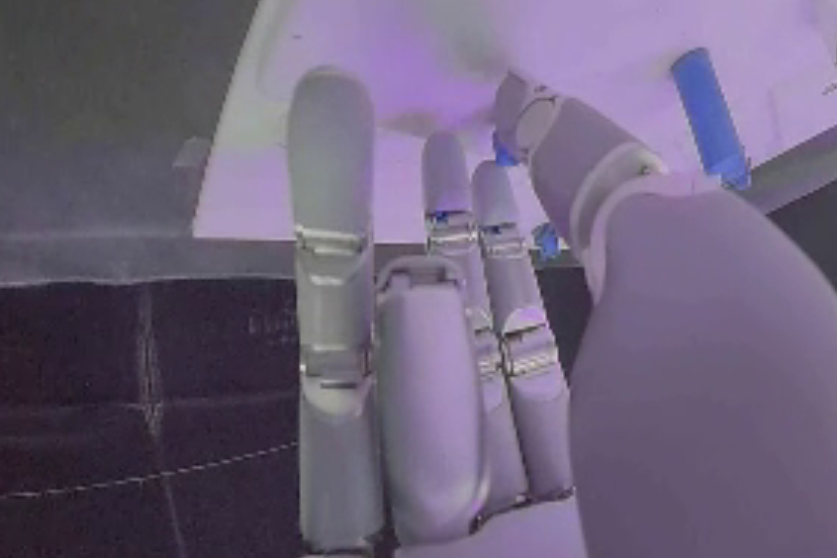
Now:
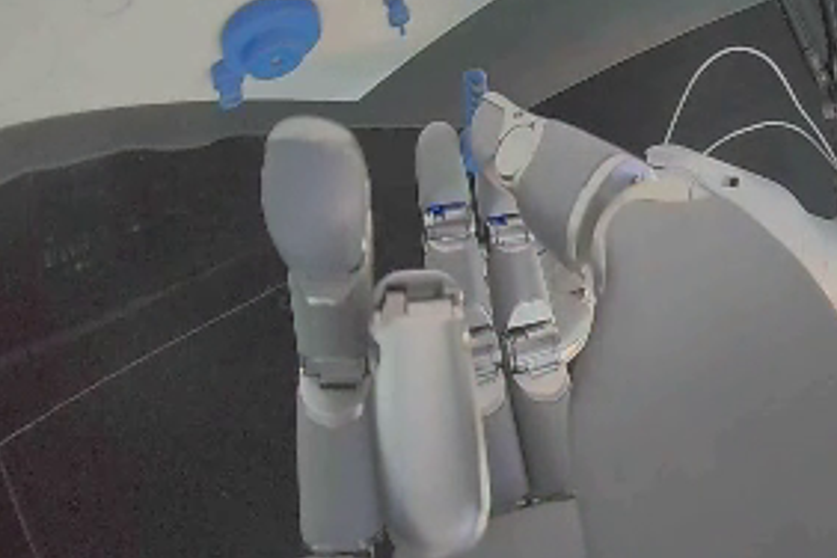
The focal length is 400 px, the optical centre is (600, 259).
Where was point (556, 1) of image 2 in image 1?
[761, 179]
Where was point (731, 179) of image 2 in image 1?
out of view
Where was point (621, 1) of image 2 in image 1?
[803, 171]
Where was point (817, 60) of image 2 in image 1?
out of view
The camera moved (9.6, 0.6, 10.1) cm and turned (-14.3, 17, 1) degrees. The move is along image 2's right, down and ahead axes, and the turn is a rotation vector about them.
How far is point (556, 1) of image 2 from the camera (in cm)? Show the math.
Match in image 1: (761, 179)
Lens distortion: too large to triangulate
Estimated depth ~ 35.2 cm
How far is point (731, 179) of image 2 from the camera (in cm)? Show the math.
Match in image 1: out of view, so can't triangulate
Estimated depth ~ 31.1 cm
